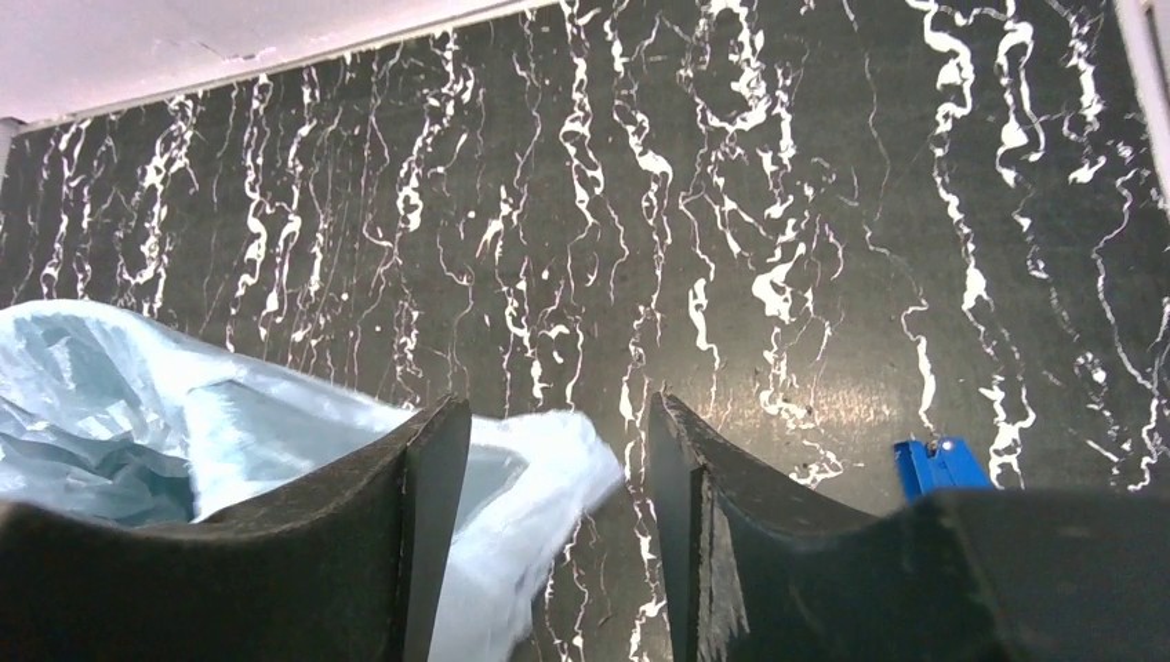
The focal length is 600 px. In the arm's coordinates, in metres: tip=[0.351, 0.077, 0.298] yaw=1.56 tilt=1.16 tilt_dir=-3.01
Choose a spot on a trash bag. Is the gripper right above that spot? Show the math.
Trash bag: at (217, 407)
Going straight down, the gripper lands at: (699, 464)
Offset right in the image: about -0.119 m
Offset up in the image: about 0.008 m
Image right, in the arm's axes = (cos(yaw), sin(yaw)) = (cos(1.56), sin(1.56)) = (0.011, 1.000)
Image up, in the arm's axes = (-sin(yaw), cos(yaw)) = (-1.000, 0.011)
Move = offset right * image right + offset up * image up = -0.119 * (0.011, 1.000) + 0.008 * (-1.000, 0.011) = (-0.009, -0.119) m
Goal = tip + move = (0.351, 0.077) + (-0.009, -0.119) = (0.342, -0.042) m
Distance to move = sqrt((-0.009)^2 + (-0.119)^2) = 0.119 m
Lined up (within 0.02 m)? 0.119 >= 0.02, so no
